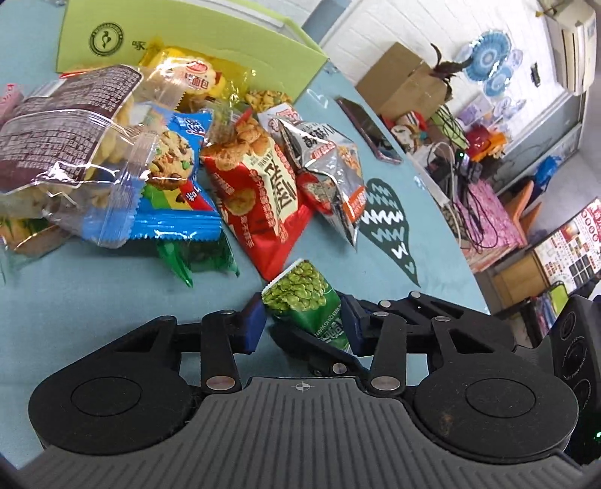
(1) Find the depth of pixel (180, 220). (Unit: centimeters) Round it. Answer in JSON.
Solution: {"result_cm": 13}
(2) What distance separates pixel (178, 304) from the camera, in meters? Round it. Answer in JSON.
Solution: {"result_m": 0.14}
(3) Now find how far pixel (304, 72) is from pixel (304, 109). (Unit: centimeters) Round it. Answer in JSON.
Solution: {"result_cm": 10}
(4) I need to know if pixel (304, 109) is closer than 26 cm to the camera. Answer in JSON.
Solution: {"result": false}
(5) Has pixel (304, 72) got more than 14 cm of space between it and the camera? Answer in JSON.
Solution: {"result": true}
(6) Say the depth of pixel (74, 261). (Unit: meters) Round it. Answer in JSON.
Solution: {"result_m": 0.11}
